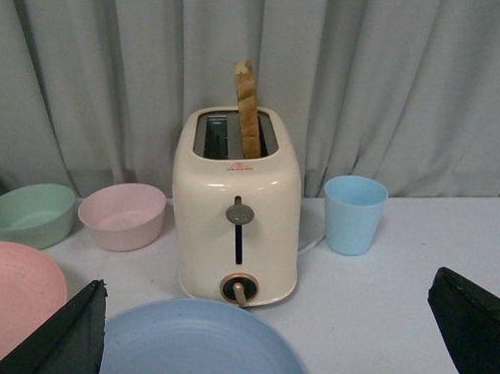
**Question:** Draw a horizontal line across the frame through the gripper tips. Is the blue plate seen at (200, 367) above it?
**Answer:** no

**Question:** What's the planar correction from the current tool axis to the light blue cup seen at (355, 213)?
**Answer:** right by 15.0 centimeters, down by 18.3 centimeters

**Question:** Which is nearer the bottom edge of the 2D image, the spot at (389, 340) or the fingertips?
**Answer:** the spot at (389, 340)

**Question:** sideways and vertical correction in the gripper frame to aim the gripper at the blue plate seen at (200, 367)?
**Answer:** left by 2.7 centimeters, down by 25.3 centimeters

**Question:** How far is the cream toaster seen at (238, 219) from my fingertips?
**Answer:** 24.1 centimeters

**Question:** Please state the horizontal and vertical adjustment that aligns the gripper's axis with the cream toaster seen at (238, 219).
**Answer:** right by 0.7 centimeters, down by 12.1 centimeters

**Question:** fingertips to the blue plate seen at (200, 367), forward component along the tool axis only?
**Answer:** 16.0 centimeters

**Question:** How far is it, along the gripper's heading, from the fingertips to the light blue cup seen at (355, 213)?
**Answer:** 31.4 centimeters

